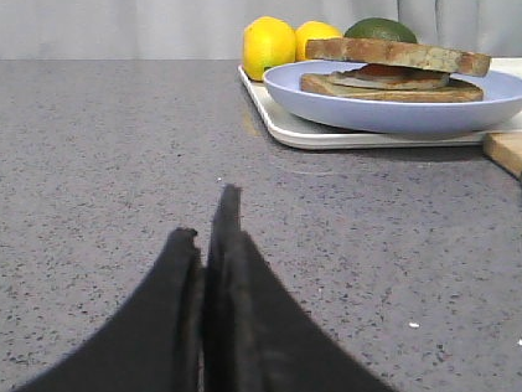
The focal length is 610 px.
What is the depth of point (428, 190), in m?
0.405
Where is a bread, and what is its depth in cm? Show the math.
Position in the image: (334, 50)
Endpoints: (307, 45), (488, 64)
Size in pixels = sqrt((488 - 307)^2 + (64 - 45)^2) = 182 px
True size ≈ 15.1 cm
Distance from the camera = focal length * true size / size in pixels = 610 * 15.1 / 182 = 50.6 cm
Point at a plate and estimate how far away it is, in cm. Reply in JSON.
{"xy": [444, 119], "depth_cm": 44.2}
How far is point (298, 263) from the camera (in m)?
0.317
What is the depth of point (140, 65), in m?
0.764
